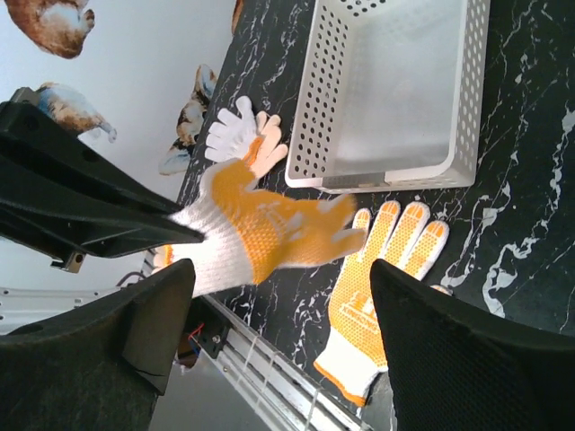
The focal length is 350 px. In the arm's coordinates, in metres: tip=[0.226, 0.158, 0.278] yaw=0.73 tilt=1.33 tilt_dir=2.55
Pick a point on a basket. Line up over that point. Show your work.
Basket: pixel (388, 112)
Where the gripper would land: (489, 312)
Offset right in the image ≈ -0.072 m
Offset up in the image ≈ 0.256 m
Image right, in the arm's axes = (cos(yaw), sin(yaw)) = (cos(0.73), sin(0.73)) = (0.745, 0.667)
Image up, in the arm's axes = (-sin(yaw), cos(yaw)) = (-0.667, 0.745)
Move = offset right × image right + offset up × image up = -0.072 × (0.745, 0.667) + 0.256 × (-0.667, 0.745) = (-0.224, 0.143) m
Target = tip + move = (0.226, 0.158) + (-0.224, 0.143) = (0.002, 0.301) m
Distance to move = √((-0.224)² + 0.143²) = 0.266 m
Lined up before moving (within 0.02 m)? 0.266 ≥ 0.02, so no
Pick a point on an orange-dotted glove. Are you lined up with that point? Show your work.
Orange-dotted glove: pixel (352, 359)
Where the gripper would land: (489, 312)
Offset right in the image ≈ -0.151 m
Offset up in the image ≈ -0.042 m
Image right, in the arm's axes = (cos(yaw), sin(yaw)) = (cos(0.73), sin(0.73)) = (0.745, 0.667)
Image up, in the arm's axes = (-sin(yaw), cos(yaw)) = (-0.667, 0.745)
Move = offset right × image right + offset up × image up = -0.151 × (0.745, 0.667) + (-0.042) × (-0.667, 0.745) = (-0.084, -0.132) m
Target = tip + move = (0.226, 0.158) + (-0.084, -0.132) = (0.142, 0.026) m
Distance to move = √((-0.084)² + (-0.132)²) = 0.156 m
Lined up (within 0.02 m)? 0.156 ≥ 0.02, so no
